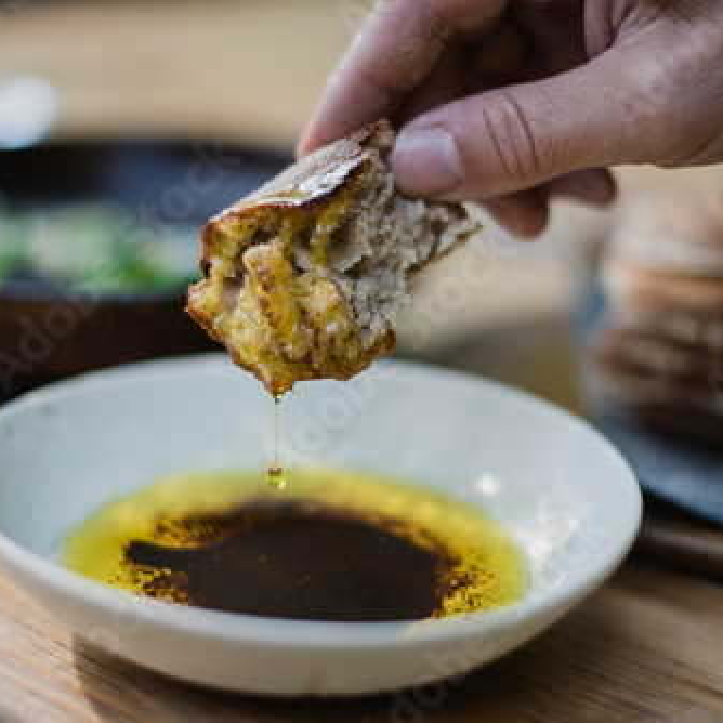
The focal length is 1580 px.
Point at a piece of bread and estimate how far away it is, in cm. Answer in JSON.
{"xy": [319, 263], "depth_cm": 34.3}
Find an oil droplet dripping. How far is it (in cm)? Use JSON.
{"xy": [278, 464], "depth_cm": 39.0}
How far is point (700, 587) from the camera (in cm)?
37.6
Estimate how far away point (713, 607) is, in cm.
36.9
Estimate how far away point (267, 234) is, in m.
0.343
